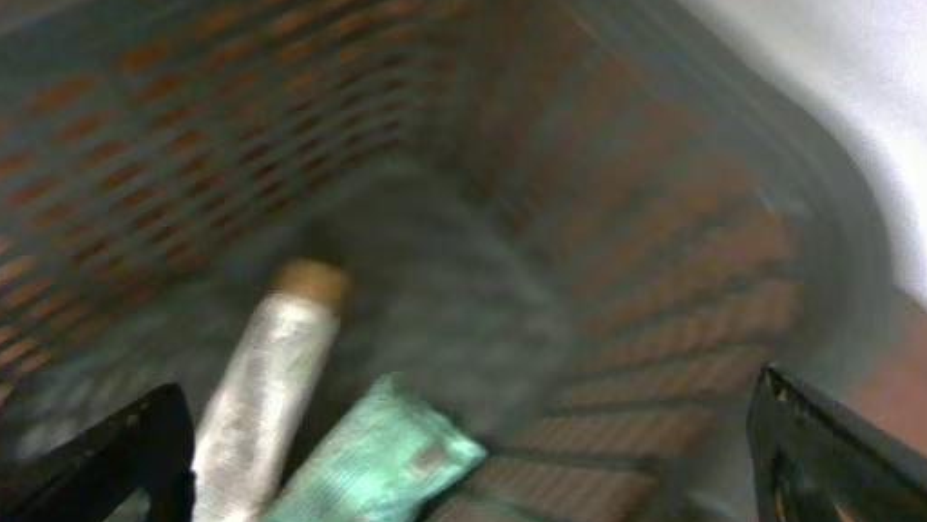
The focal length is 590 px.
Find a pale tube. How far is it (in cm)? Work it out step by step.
Pixel: (268, 396)
Edges: (219, 381), (303, 414)
Size in the image = sqrt((303 - 219)**2 + (414 - 381)**2) = 90 px
Actual size ~ 5.2 cm
Distance = focal length * actual size / size in the image = 590 * 5.2 / 90 = 34.1 cm
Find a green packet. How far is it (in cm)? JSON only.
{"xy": [393, 459], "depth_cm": 35.3}
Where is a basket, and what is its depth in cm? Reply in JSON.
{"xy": [603, 151], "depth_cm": 32.6}
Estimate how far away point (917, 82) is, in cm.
45.2
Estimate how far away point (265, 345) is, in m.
0.35
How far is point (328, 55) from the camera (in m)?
0.34
